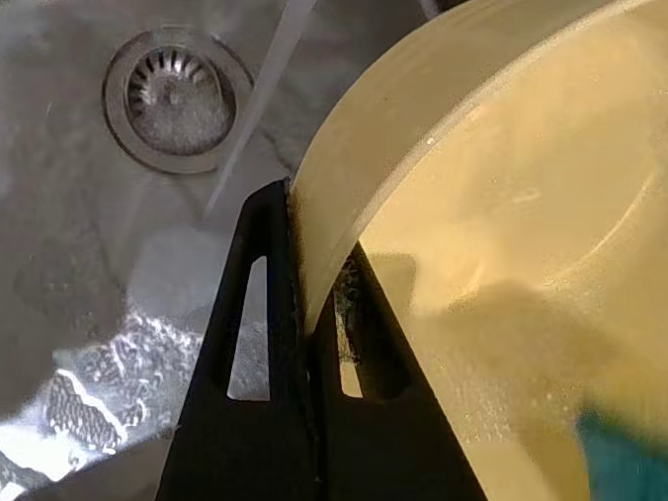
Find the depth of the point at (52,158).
423 mm

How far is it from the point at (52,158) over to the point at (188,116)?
104 mm

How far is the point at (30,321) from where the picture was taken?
402 mm

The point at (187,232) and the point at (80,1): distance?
189 mm

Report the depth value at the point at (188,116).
465 mm

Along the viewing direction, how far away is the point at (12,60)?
421 mm

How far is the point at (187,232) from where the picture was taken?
451 mm

